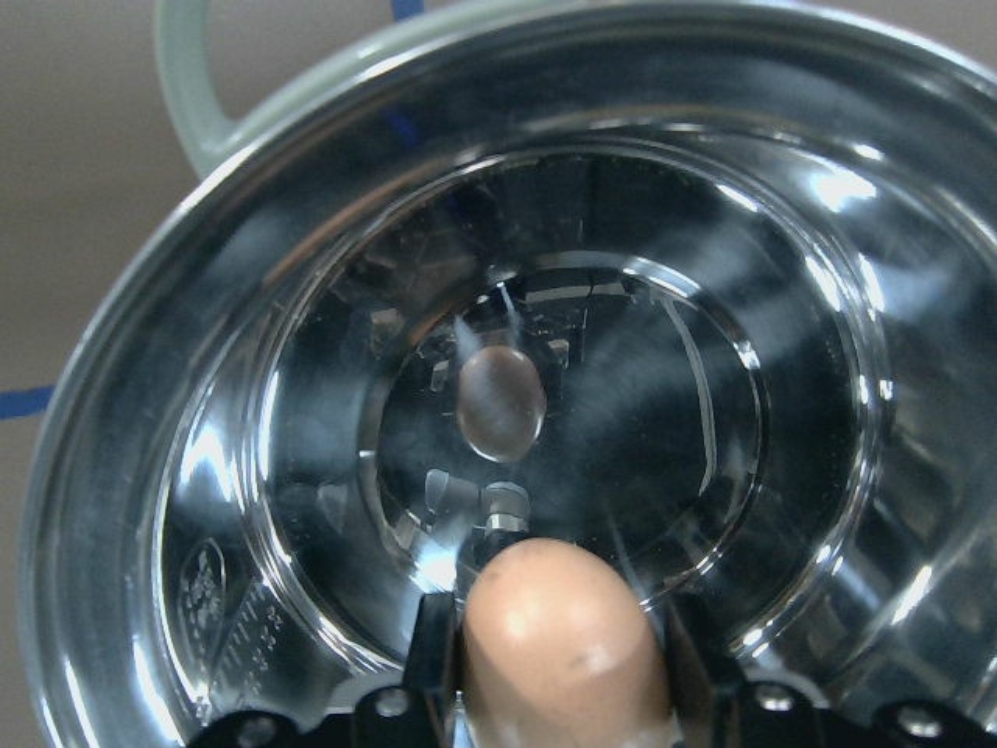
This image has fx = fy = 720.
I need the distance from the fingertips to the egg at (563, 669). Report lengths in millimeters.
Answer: 27 mm away.
